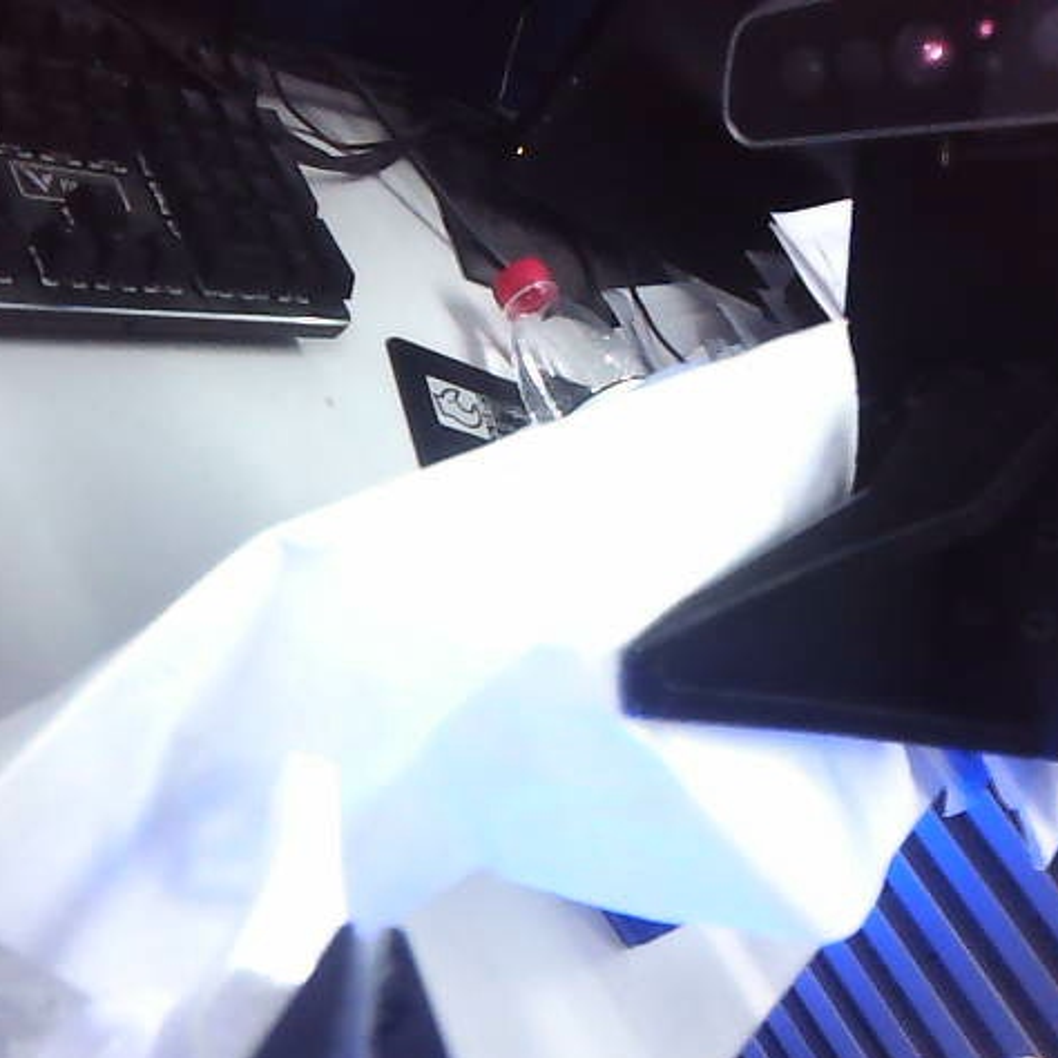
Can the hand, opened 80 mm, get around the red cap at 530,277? yes
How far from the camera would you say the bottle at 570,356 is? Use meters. 0.55
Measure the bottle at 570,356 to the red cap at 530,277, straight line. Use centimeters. 5
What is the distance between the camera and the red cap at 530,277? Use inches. 21
